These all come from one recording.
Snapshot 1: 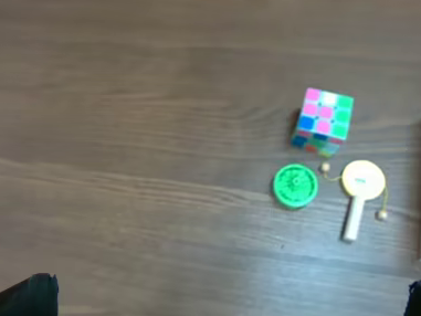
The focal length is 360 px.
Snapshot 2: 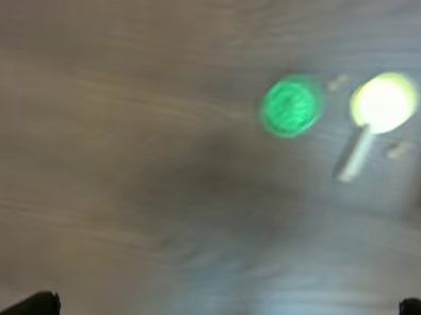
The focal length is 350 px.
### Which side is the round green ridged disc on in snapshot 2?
right

